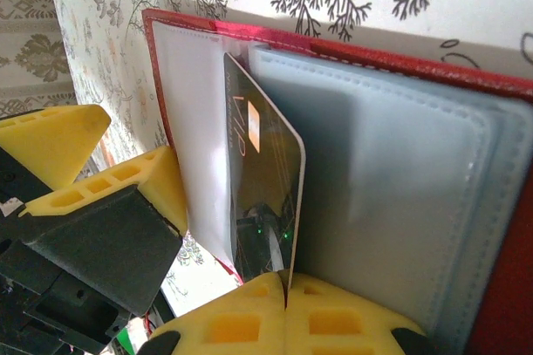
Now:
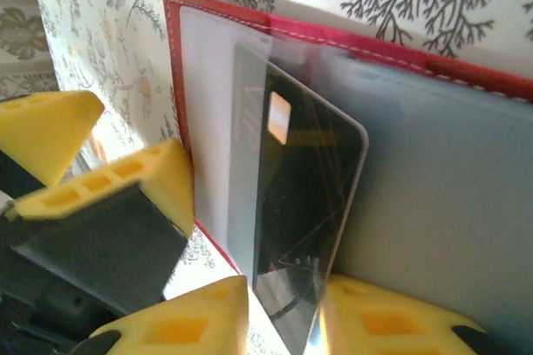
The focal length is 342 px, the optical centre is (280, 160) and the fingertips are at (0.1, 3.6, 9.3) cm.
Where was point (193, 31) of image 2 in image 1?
[163, 42]
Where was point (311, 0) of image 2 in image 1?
[251, 1]
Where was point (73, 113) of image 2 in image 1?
[82, 125]
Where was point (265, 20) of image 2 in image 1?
[212, 25]
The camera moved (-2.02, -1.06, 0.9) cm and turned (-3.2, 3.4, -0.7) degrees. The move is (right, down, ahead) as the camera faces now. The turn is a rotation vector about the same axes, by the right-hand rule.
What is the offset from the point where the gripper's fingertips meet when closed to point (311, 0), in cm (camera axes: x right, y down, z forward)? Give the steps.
In image 1: (251, 1)
Lens distortion: small
Without the rotation = (251, 1) rotated by (3.2, -3.4, 0.7) degrees = (231, -25)
Disparity in x = 231 - 311 = -80 px
Pixels from centre = 231 - 280 = -49 px
Depth = (focal length * move right - pixels from centre * move ahead) / disparity = (342 * (-2.02) - (-49) * 0.9) / (-80) = (-690.84 - (-44.1)) / (-80) = -646.74 / (-80) = 8.1 cm
Right of the camera = (x - centre x) * depth / focal length = (311 - 280) * 8.1 / 342 = 0.7 cm
Down from the camera = (y - centre y) * depth / focal length = (0 - 160) * 8.1 / 342 = -3.8 cm
Offset = (right, down, depth) - fingertips = (0.7, -3.8, 8.1) - (0.1, 3.6, 9.3) = (0.6, -7.4, -1.2) cm
Between the fingers? no
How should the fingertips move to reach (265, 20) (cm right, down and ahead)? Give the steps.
In image 1: (212, 25)
Lens distortion: small
Without the rotation = (212, 25) rotated by (3.2, -3.4, 0.7) degrees = (191, -1)
Disparity in x = 191 - 265 = -74 px
Pixels from centre = 191 - 280 = -89 px
Depth = (focal length * move right - pixels from centre * move ahead) / disparity = (342 * (-2.02) - (-89) * 0.9) / (-74) = (-690.84 - (-80.1)) / (-74) = -610.74 / (-74) = 8.3 cm
Right of the camera = (x - centre x) * depth / focal length = (265 - 280) * 8.3 / 342 = -0.4 cm
Down from the camera = (y - centre y) * depth / focal length = (20 - 160) * 8.3 / 342 = -3.4 cm
Offset = (right, down, depth) - fingertips = (-0.4, -3.4, 8.3) - (0.1, 3.6, 9.3) = (-0.5, -7.0, -1.0) cm
Between the fingers? no
